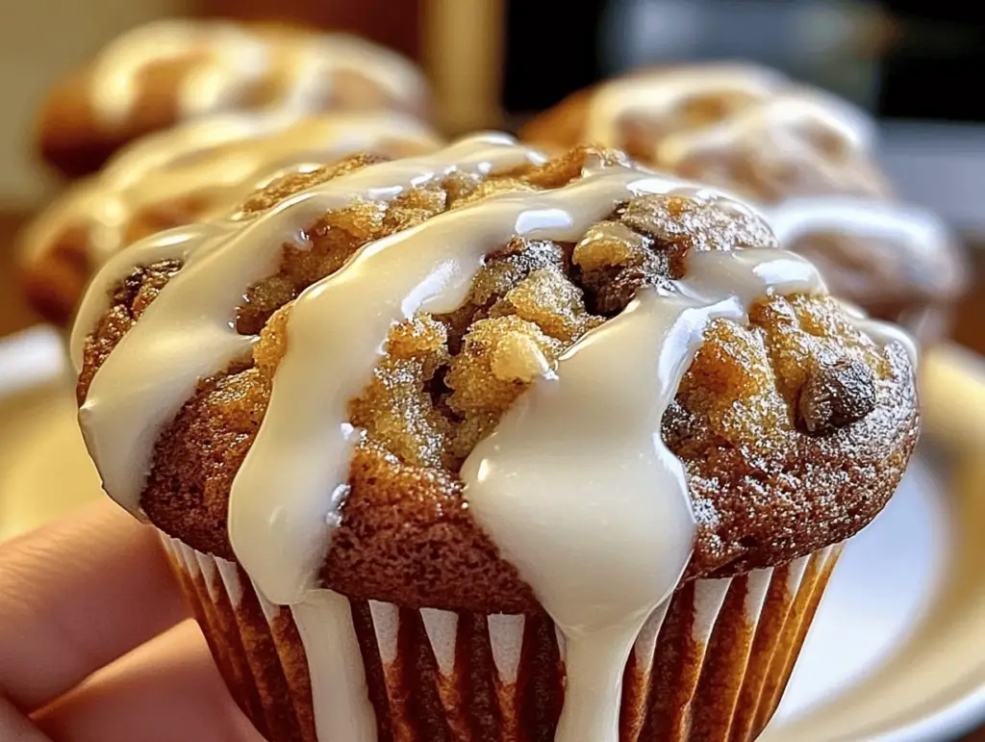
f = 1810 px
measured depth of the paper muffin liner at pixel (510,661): 16.8cm
